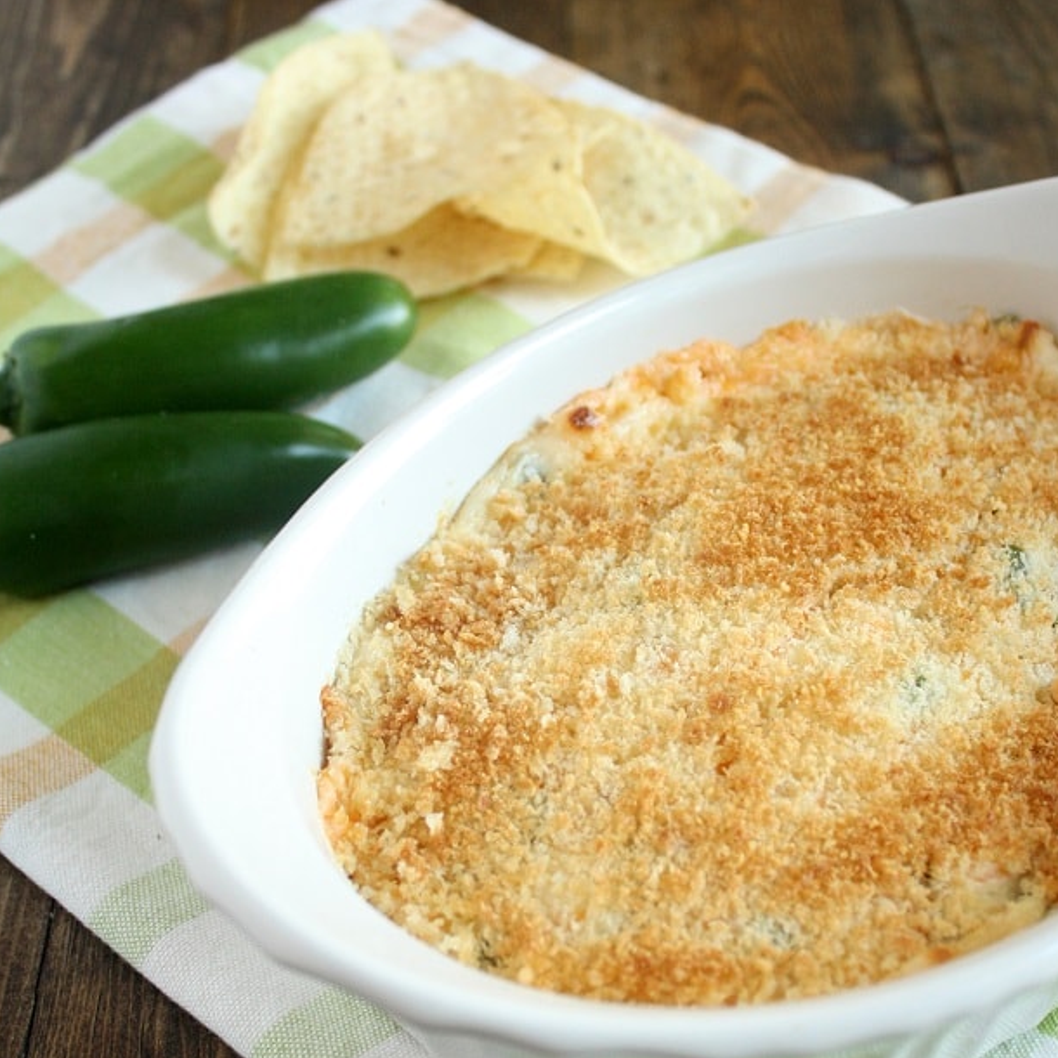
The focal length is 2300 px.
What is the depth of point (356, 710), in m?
0.413
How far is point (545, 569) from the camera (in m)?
0.426
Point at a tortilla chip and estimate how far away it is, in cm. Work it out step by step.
Location: (418, 153)
Edge pixels: (280, 202), (557, 108)
Size in the image = √((557 − 280)² + (202 − 108)²) = 293 px
Physical size ≈ 6.8 cm
Depth = focal length × physical size / size in the image = 2300 × 6.8 / 293 = 53.4 cm
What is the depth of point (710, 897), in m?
0.383
